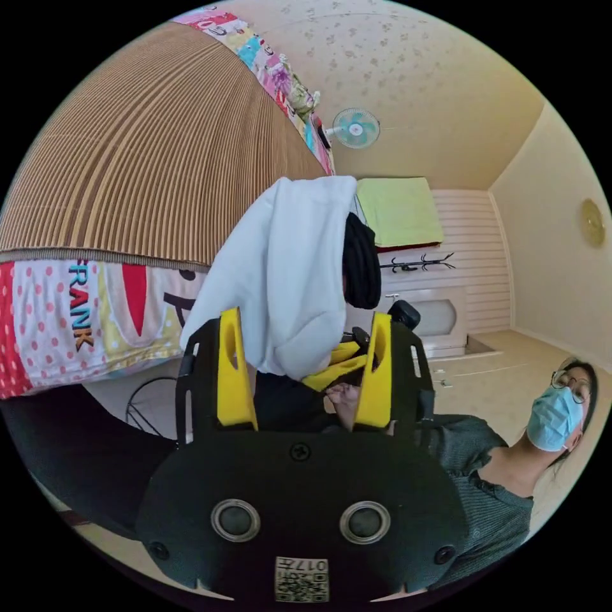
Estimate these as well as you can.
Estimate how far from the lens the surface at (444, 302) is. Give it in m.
2.054 m
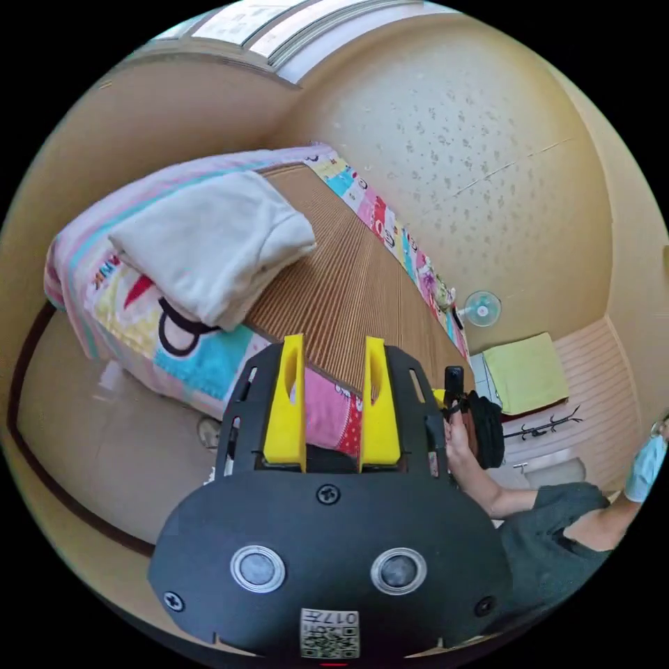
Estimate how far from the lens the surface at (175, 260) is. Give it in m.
0.175 m
